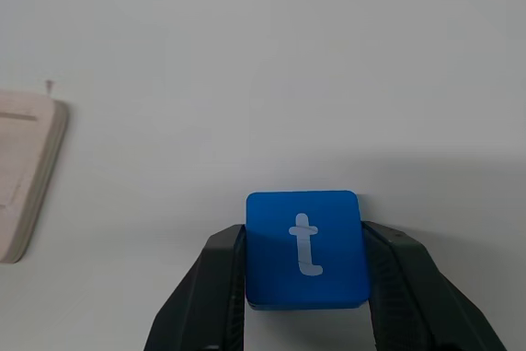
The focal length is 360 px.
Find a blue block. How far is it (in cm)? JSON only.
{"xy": [305, 259], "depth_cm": 9.3}
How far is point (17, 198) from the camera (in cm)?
13.0
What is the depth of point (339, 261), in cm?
9.3
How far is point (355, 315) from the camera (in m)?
0.107
